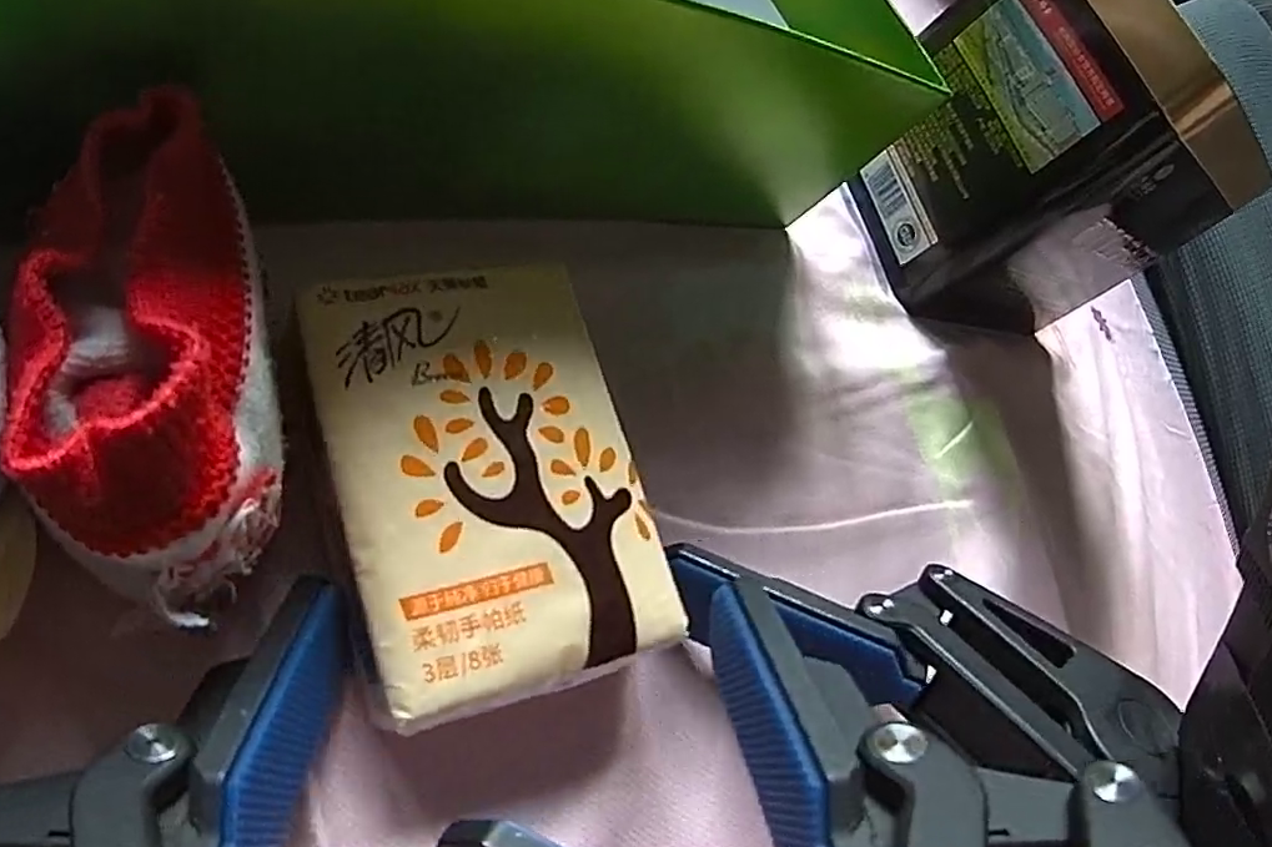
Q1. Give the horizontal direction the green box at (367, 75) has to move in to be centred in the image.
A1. right

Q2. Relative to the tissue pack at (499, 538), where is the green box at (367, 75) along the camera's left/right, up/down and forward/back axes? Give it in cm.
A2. 2.2 centimetres to the left, 7.4 centimetres up, 0.0 centimetres back

